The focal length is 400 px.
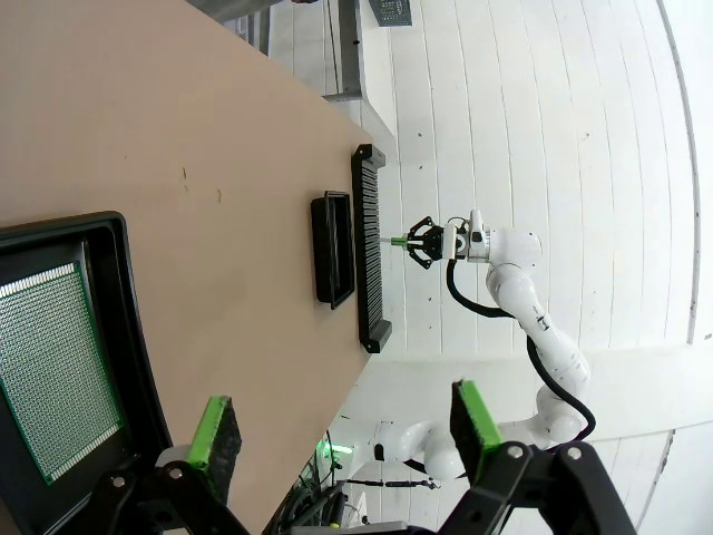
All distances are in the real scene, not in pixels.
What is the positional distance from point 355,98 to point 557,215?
1240 mm

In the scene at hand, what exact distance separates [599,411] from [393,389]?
1.229 m

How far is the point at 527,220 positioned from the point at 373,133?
91.8 cm

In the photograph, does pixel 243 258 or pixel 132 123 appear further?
pixel 243 258

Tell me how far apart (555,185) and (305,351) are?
1780 mm

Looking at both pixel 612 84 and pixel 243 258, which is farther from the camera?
pixel 612 84

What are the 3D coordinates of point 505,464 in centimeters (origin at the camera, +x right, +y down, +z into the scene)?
(3.8, 4.9, 9.0)

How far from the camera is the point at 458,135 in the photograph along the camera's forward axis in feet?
6.370

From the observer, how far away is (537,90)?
1.806m

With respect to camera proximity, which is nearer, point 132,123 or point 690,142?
point 132,123

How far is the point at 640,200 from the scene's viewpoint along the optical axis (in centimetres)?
177.6

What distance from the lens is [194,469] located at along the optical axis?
0.297 feet

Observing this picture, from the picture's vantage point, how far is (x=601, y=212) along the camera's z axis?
6.028ft

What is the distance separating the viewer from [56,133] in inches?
7.25

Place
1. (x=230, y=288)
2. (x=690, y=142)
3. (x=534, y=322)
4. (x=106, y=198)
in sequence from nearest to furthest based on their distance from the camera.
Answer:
(x=106, y=198) < (x=230, y=288) < (x=534, y=322) < (x=690, y=142)

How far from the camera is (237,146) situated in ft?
1.320

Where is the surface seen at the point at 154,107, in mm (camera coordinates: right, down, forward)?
(-159, -130, 271)

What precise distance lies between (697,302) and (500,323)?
127.5 centimetres

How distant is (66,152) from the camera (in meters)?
0.194

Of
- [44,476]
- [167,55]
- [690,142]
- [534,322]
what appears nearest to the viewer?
[44,476]

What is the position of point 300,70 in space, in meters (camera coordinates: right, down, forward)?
(-0.325, -1.171, 2.119)

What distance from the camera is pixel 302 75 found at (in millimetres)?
2119

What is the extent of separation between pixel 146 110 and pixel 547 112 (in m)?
2.058
